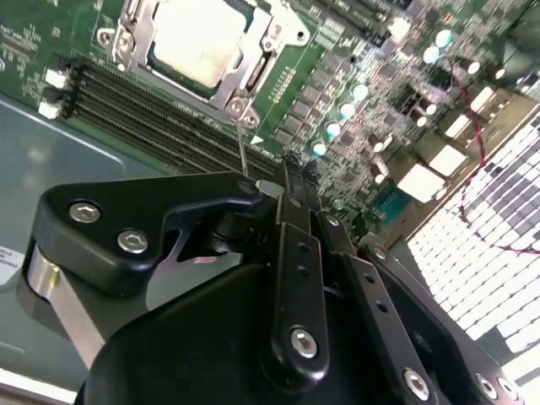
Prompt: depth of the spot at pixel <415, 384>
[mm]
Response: 64 mm.

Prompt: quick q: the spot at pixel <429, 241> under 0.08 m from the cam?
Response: No.

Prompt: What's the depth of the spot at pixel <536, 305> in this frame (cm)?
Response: 12.4 cm.

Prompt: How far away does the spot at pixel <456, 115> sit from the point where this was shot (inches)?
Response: 7.6 in.

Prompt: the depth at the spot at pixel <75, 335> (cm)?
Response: 6.9 cm.

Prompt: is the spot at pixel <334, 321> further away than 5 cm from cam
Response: Yes.

